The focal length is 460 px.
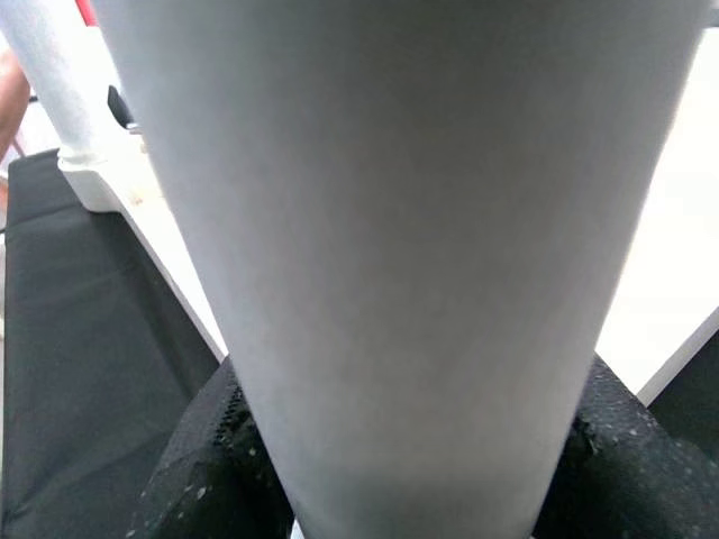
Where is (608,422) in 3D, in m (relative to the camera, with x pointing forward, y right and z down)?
(0.060, 0.033, 0.021)

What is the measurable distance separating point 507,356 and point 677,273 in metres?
0.206

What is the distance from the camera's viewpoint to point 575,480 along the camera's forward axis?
61mm

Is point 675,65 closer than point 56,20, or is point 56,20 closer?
point 675,65

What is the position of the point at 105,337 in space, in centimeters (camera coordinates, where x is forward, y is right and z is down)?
(26.7, -14.9, 4.2)

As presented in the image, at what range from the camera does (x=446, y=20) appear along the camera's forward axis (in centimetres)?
3.3

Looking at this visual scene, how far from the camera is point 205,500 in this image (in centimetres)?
5.6

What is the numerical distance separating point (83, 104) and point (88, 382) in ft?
0.692

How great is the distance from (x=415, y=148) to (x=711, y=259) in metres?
0.237

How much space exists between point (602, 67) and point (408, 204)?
1.8 centimetres

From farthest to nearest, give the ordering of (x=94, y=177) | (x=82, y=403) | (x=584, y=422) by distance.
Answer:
(x=94, y=177) > (x=82, y=403) > (x=584, y=422)

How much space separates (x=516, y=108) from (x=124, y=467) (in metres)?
0.230

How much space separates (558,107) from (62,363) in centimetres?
29.5

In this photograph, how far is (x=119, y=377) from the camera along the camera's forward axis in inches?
9.55

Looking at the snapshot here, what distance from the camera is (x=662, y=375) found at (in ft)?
0.582

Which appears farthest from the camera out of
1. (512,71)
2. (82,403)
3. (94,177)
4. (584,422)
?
(94,177)

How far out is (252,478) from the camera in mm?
62

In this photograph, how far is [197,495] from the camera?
2.21 inches

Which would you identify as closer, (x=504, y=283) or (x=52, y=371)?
(x=504, y=283)

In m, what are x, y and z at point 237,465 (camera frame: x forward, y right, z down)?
(0.060, -0.016, 0.027)

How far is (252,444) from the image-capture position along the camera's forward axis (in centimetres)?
6.2

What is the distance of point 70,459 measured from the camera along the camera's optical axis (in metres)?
0.211
